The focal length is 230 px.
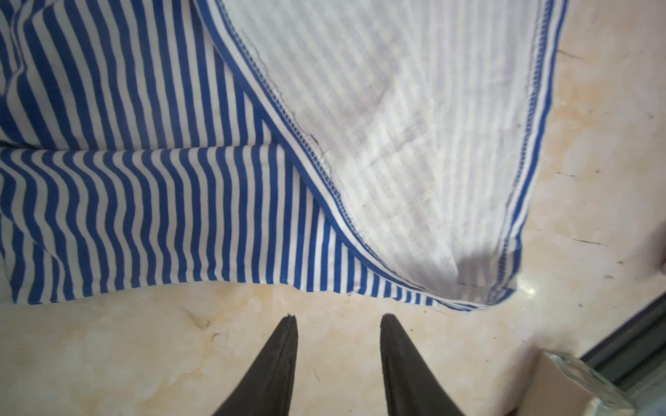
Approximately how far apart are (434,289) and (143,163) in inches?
8.19

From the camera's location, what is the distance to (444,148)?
0.153m

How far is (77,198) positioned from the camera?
0.138 metres

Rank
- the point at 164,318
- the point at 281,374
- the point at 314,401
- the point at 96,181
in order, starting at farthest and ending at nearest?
the point at 314,401 → the point at 164,318 → the point at 96,181 → the point at 281,374

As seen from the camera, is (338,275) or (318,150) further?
(338,275)

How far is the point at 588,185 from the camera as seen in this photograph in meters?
0.173

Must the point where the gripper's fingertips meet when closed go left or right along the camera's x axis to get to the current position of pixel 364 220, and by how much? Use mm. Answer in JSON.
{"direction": "right", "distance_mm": 20}

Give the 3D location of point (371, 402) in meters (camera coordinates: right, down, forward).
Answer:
(0.031, 0.155, 0.191)

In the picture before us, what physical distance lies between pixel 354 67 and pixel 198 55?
0.290 feet

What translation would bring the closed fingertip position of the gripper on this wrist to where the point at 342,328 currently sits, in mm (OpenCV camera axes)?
(6, 39, 80)

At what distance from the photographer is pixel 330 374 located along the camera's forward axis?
0.596ft

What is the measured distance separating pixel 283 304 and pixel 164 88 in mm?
146

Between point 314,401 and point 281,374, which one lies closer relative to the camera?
point 281,374

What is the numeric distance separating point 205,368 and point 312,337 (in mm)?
80

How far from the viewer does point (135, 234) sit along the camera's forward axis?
0.146 m

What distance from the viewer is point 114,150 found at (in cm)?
13.6

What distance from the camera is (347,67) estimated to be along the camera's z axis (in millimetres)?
137

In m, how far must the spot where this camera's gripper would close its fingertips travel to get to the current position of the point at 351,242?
0.071

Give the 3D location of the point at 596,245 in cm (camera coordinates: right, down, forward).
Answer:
(20.8, 3.3, 18.4)

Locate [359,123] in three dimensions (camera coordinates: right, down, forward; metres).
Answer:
(0.015, -0.045, 0.144)

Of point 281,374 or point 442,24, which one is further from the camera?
point 442,24

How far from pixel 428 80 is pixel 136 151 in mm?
179

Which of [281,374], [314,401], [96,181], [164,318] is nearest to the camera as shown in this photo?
[281,374]

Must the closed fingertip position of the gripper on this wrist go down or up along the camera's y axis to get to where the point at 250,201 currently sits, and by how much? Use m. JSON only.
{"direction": "up", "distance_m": 0.050}

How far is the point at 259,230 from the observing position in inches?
6.04

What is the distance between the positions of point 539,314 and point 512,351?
37 millimetres

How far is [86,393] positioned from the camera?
16.5cm
